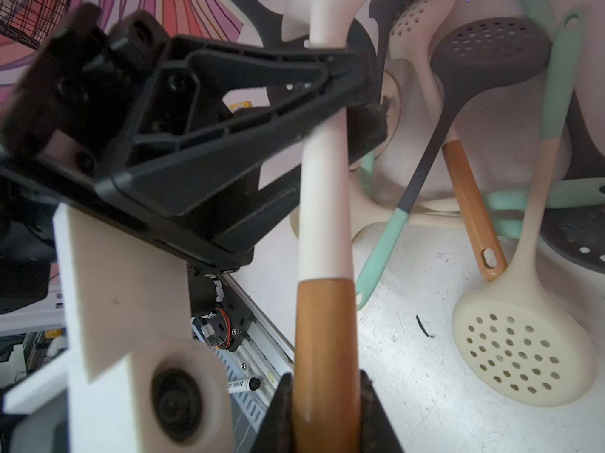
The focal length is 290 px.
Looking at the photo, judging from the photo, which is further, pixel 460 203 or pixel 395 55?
pixel 395 55

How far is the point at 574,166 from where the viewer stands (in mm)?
238

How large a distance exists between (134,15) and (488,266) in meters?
0.285

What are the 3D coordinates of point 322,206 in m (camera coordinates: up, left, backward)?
(0.006, -0.006, -0.087)

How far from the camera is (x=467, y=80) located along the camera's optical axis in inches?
10.09

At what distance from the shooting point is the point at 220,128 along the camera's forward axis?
0.310ft

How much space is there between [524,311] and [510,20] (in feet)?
0.854

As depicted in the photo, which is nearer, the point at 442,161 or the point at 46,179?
the point at 46,179

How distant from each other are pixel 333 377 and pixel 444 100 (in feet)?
0.920

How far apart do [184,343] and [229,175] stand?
0.053 metres

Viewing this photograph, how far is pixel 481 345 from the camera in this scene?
0.807 ft

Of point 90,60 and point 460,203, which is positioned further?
point 460,203

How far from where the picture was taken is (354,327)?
0.262 ft

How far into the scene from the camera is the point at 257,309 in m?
0.466

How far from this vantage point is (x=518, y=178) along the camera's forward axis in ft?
0.882

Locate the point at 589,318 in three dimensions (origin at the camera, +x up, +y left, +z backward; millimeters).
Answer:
(-73, -243, -224)

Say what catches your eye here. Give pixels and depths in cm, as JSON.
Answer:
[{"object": "cream shaft", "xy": [322, 192], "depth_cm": 8.9}]

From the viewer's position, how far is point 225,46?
11.2 cm
